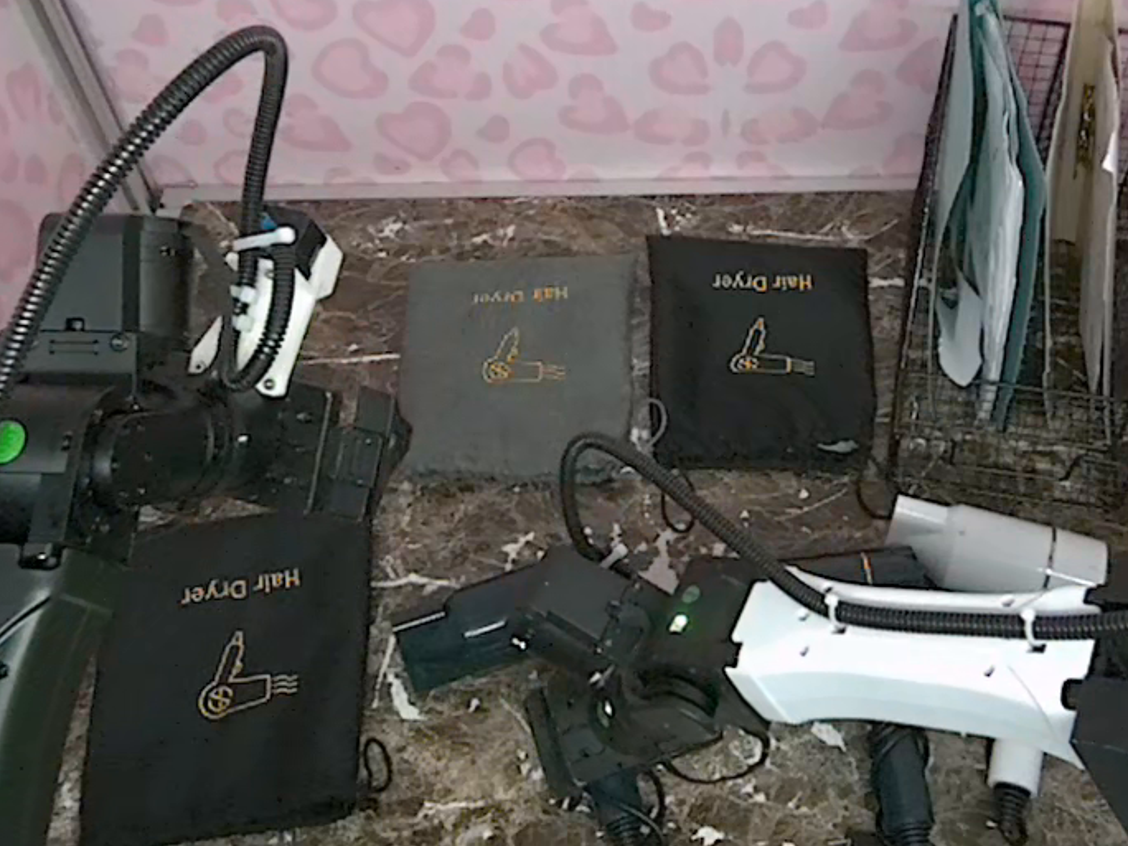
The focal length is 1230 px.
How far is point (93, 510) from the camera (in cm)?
44.7
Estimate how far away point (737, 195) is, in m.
1.24
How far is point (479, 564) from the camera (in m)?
0.98
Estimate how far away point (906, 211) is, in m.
1.23
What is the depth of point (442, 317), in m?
1.14
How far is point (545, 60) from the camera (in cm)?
116.2
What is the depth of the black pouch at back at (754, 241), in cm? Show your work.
Edge pixels: (643, 236), (866, 246)
Physical size ≈ 21.1 cm
Size in pixels = √((866 − 643)² + (246 − 236)²) = 223 px
Distance = focal length × physical size ÷ size in pixels = 1230 × 21.1 ÷ 223 = 116.4 cm
